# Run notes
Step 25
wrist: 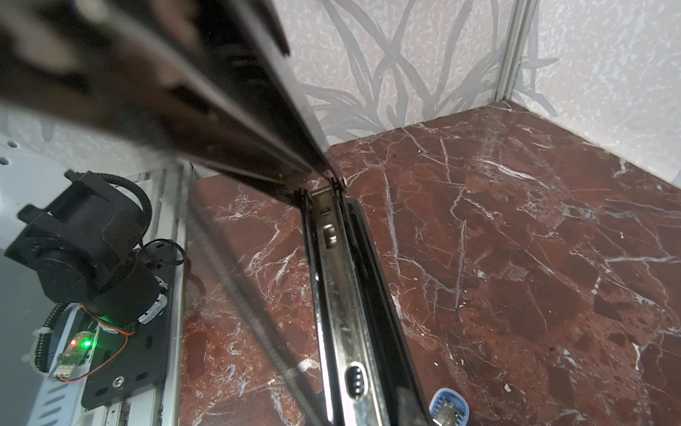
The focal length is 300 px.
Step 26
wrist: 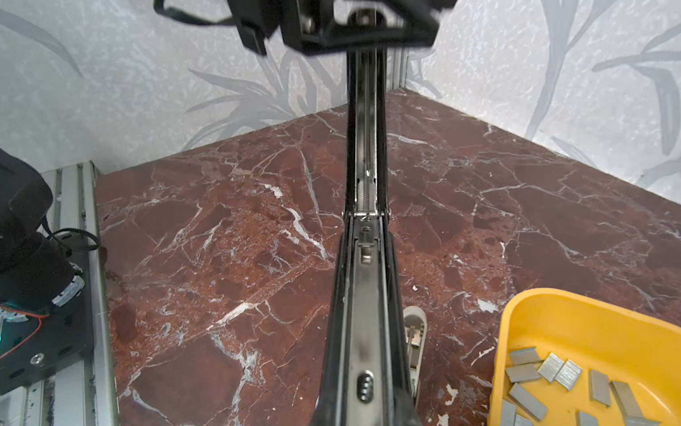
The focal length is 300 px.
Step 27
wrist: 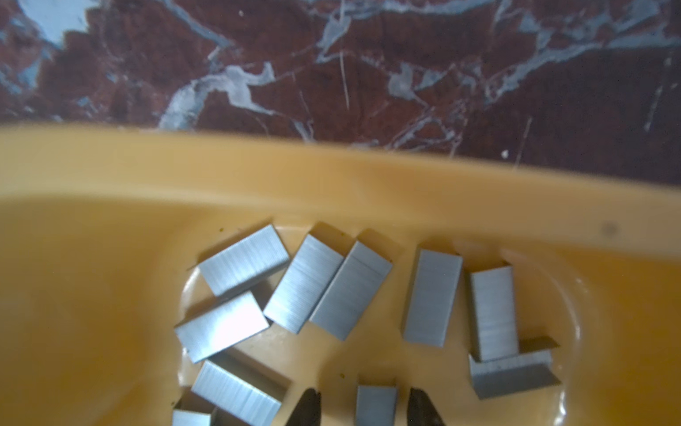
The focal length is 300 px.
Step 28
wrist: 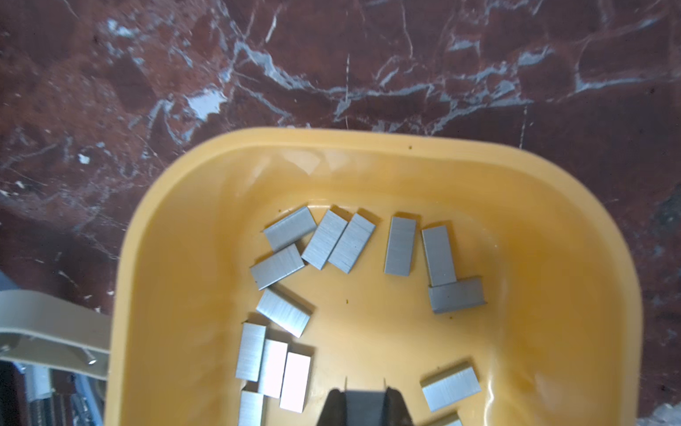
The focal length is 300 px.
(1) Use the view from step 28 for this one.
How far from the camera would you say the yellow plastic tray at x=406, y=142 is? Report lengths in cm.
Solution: Approximately 9.4 cm
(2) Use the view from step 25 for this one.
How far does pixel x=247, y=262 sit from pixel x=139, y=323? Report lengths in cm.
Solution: Approximately 12.8 cm
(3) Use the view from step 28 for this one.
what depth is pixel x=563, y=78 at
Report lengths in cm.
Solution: Approximately 14.9 cm
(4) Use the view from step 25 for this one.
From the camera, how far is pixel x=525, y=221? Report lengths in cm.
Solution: Approximately 40.3 cm
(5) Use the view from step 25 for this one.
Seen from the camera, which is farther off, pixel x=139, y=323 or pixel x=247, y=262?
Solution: Pixel x=247, y=262
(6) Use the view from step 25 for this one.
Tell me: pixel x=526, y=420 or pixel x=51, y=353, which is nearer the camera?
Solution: Pixel x=526, y=420
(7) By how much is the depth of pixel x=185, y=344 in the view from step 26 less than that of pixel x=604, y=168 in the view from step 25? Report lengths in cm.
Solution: 16.8 cm
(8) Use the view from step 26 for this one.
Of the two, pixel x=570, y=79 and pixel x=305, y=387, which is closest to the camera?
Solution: Pixel x=305, y=387
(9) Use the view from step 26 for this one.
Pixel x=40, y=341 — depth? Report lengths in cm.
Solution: Approximately 30.1 cm
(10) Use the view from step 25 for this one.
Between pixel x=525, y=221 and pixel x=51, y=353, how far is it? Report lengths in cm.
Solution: Approximately 59.0 cm
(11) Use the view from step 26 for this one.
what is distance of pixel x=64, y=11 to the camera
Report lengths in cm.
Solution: Approximately 49.5 cm
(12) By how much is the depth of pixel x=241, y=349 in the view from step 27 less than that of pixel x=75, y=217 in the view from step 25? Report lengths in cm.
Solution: 16.8 cm
